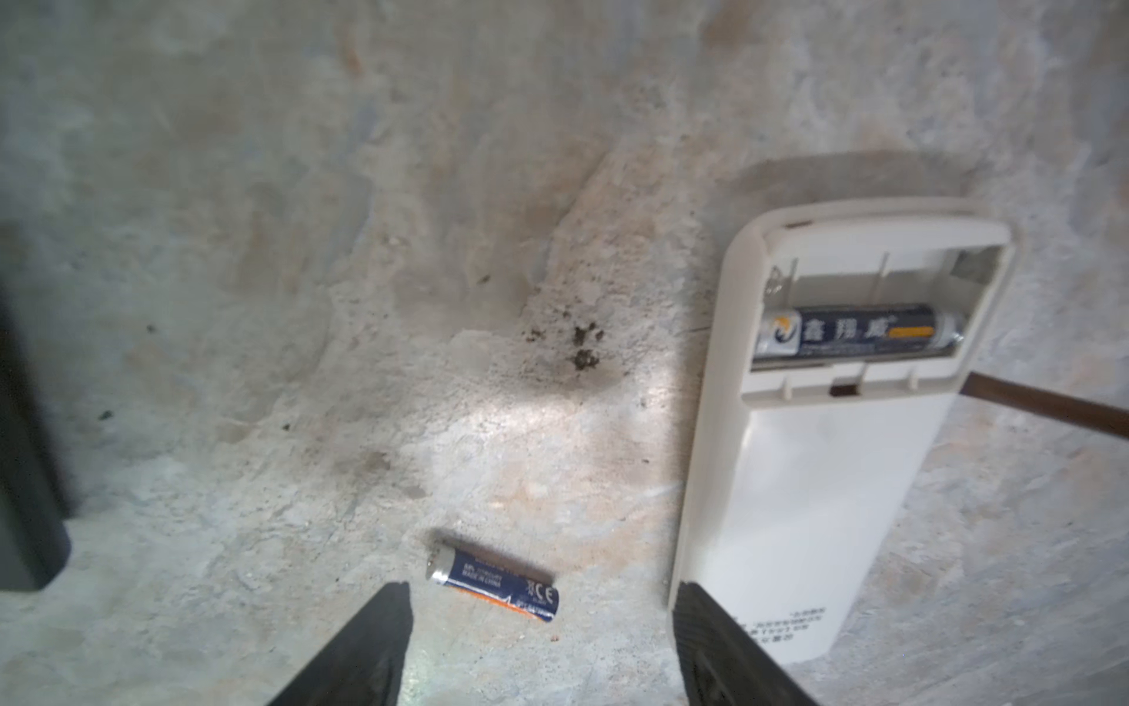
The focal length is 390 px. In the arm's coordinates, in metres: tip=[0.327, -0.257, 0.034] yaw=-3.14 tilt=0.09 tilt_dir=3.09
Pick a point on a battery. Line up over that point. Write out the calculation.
Battery: at (456, 569)
Where the gripper would land: (534, 518)
Offset right in the image ≈ -0.023 m
Offset up in the image ≈ -0.010 m
Image right, in the arm's axes = (cos(yaw), sin(yaw)) = (cos(-3.14), sin(-3.14)) = (-1.000, -0.002)
Image up, in the arm's axes = (-sin(yaw), cos(yaw)) = (0.002, -1.000)
Move = offset right · image right + offset up · image up = -0.023 · (-1.000, -0.002) + (-0.010) · (0.002, -1.000) = (0.023, 0.010) m
Target = tip + move = (0.327, -0.257) + (0.023, 0.010) = (0.350, -0.247) m
Distance to move = √(0.023² + 0.010²) = 0.025 m
Already lined up (within 0.02 m)? 0.025 ≥ 0.02, so no
